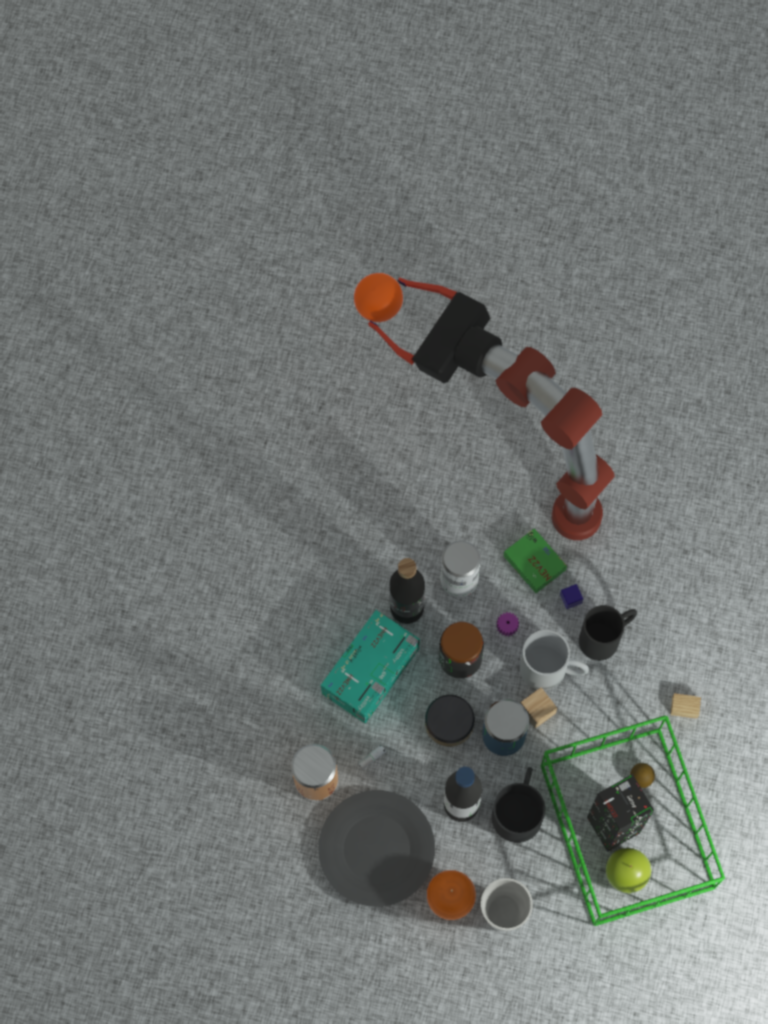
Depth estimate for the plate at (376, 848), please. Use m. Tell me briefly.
3.28m, roughly.
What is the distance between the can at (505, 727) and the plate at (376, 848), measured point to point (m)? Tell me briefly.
Somewhere around 0.30m.
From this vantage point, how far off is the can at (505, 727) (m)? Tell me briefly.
About 3.24m from the camera.
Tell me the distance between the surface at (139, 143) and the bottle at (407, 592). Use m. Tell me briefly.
About 1.09m.
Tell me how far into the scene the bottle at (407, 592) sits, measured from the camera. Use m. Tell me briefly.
About 3.27m.
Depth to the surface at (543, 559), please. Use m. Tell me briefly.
Looks like 3.42m.
